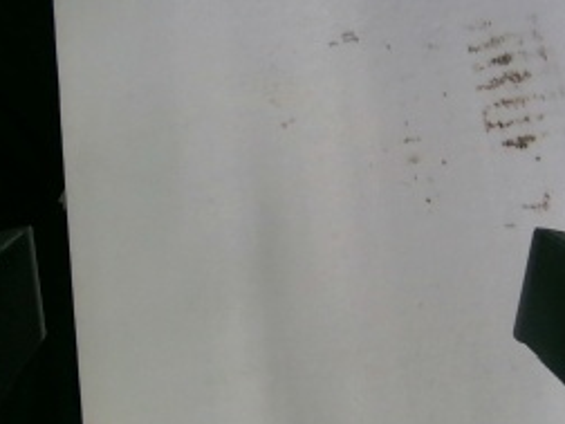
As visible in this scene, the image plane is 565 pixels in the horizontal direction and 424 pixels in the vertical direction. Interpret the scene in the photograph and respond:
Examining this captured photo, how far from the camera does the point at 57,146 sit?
1.284ft

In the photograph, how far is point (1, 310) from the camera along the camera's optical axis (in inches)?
2.92

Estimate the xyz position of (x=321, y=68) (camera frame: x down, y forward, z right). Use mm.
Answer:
(-77, 264, 20)

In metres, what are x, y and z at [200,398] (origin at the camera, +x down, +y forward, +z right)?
(0.092, 0.236, -0.041)

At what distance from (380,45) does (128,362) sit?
0.692ft

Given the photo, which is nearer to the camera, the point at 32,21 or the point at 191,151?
the point at 191,151

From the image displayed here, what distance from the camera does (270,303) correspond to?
0.801 ft

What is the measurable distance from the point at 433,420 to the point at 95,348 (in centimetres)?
16.9

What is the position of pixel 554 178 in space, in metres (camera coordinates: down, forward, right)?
(-0.017, 0.258, 0.135)

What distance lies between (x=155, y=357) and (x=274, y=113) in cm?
14.0

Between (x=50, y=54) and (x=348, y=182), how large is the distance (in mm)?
281

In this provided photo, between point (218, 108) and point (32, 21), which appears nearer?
point (218, 108)

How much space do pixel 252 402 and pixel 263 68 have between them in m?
0.17

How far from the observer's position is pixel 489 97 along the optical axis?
26.4cm

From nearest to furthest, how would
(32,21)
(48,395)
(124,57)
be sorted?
(48,395)
(124,57)
(32,21)

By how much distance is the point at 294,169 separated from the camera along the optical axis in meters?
0.26

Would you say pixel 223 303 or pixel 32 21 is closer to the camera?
pixel 223 303

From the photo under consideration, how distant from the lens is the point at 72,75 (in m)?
0.26

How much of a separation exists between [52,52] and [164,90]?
0.18 m

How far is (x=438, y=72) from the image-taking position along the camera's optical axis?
266 mm

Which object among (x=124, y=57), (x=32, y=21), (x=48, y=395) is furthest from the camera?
(x=32, y=21)

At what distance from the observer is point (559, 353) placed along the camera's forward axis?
0.301 feet

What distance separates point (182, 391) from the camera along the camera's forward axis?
23.6cm
